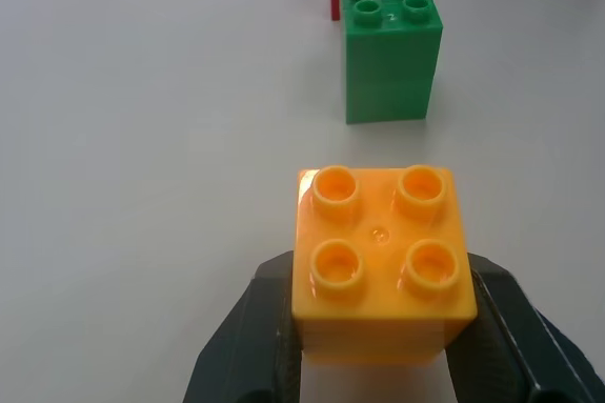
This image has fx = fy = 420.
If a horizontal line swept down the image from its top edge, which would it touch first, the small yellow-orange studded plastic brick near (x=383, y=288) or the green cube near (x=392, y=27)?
the green cube
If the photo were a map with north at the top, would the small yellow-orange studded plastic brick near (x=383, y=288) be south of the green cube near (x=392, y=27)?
yes
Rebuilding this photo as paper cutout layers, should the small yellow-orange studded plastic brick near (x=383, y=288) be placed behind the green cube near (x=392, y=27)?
no
